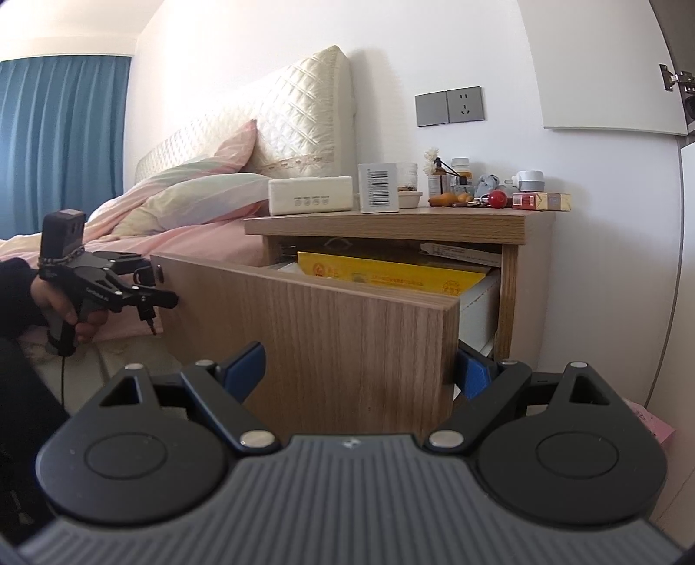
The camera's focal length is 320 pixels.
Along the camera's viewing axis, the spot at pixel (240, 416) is 2.5 in out.
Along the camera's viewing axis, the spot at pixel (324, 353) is 5.6 in out.
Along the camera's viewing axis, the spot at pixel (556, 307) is 24.4 in out.
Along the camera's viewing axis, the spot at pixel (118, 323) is 14.5 in out.
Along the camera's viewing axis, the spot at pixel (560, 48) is 18.1 in out.
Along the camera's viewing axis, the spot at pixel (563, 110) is 19.9 in out.
